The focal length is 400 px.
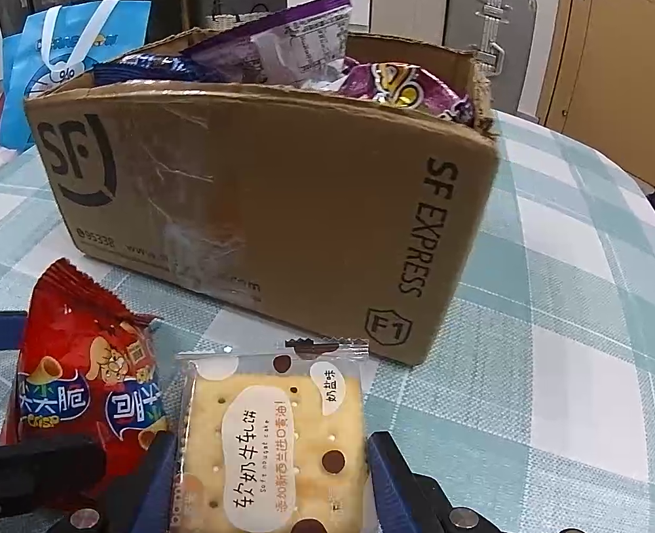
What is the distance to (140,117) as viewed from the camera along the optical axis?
12.8 cm

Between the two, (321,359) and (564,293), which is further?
(564,293)

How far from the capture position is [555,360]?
0.176 m

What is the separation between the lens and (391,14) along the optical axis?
1.644 metres

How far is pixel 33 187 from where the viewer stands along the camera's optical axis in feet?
0.906

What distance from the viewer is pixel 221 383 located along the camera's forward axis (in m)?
0.116

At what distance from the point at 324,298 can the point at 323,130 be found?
0.067 meters

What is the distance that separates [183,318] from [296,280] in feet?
0.206

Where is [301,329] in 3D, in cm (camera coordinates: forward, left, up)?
(17.2, 1.1, -2.7)

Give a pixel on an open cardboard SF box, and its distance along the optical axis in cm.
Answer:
(255, 216), 14.0 cm

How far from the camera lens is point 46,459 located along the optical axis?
0.081 m

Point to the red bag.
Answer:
(78,393)

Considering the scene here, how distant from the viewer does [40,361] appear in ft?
0.346

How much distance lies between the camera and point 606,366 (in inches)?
6.92

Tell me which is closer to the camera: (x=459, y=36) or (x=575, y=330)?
(x=575, y=330)

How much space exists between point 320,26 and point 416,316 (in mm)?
137

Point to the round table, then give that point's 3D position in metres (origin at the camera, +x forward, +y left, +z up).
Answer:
(582, 347), at (0.184, -0.140, -0.036)

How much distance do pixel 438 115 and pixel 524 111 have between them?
2651mm

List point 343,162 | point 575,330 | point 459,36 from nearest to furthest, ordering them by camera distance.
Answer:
point 343,162 → point 575,330 → point 459,36

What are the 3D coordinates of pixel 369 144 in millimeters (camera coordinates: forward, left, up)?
(109, -12, 34)
